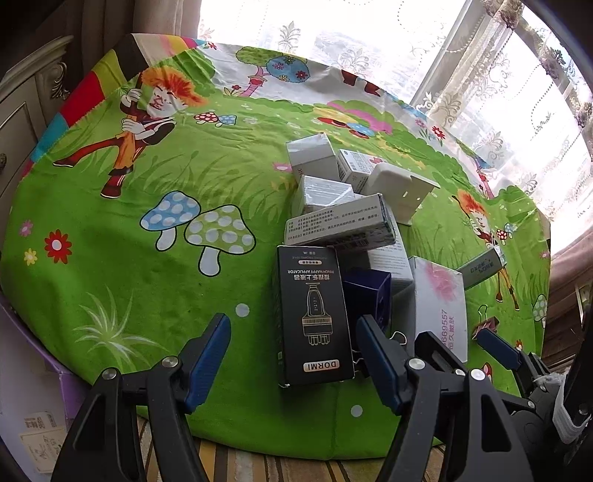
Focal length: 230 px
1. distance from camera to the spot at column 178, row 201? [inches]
7.2 inches
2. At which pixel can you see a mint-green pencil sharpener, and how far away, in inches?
mint-green pencil sharpener not found
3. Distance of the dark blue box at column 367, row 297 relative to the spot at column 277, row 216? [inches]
4.3 inches
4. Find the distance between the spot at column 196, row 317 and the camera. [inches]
5.6 inches
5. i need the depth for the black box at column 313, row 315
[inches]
4.8 inches
